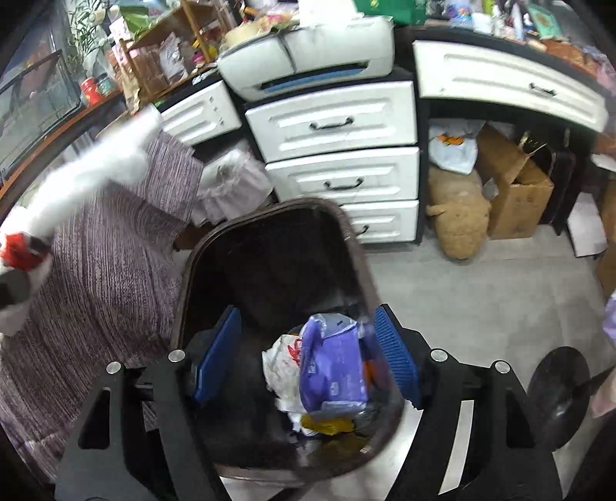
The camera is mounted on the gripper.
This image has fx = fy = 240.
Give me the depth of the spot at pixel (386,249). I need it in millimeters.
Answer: Depth: 853 mm.
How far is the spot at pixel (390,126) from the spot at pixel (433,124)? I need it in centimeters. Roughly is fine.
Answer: That's roughly 39 cm.
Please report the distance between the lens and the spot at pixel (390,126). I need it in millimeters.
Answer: It's about 508 mm away.
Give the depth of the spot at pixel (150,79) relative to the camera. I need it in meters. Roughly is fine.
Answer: Its depth is about 0.63 m.
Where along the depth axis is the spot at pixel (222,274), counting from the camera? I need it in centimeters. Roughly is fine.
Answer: I'd say 32 cm.
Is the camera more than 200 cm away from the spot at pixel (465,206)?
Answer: no
